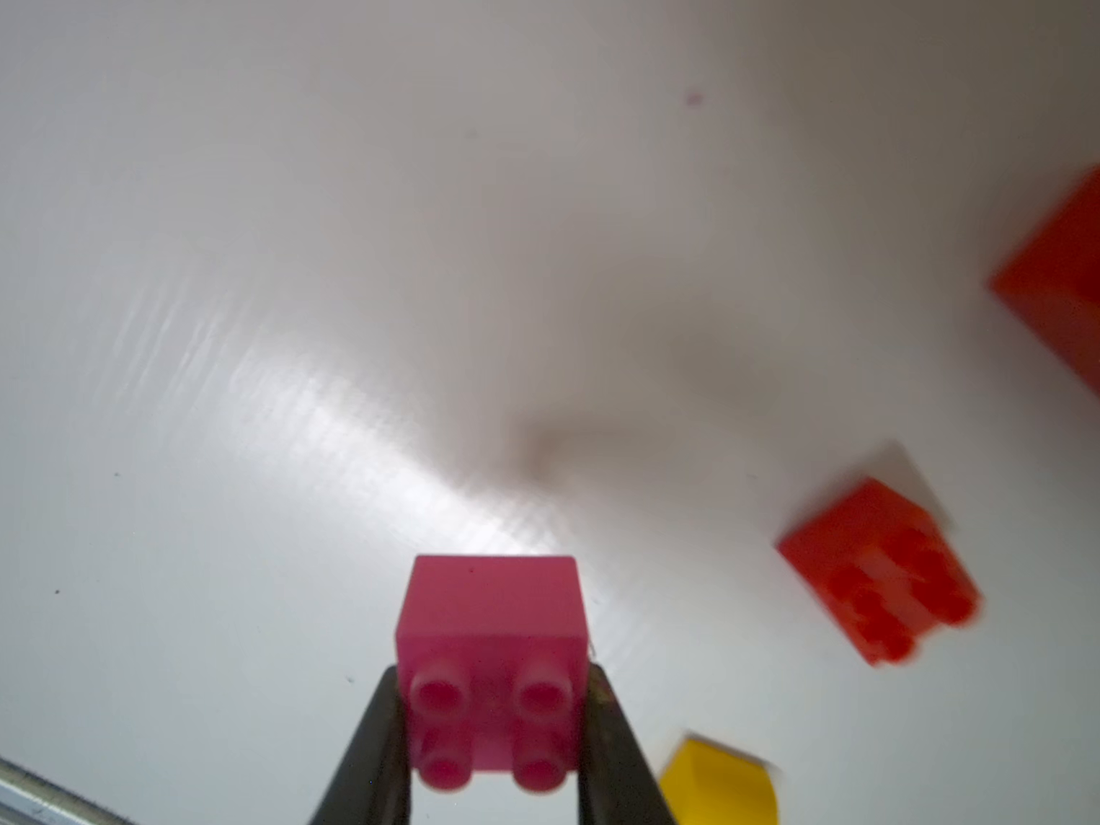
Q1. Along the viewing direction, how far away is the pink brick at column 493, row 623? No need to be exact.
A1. Looks like 4 inches.

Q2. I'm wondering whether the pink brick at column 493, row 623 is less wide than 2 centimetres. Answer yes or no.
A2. No.

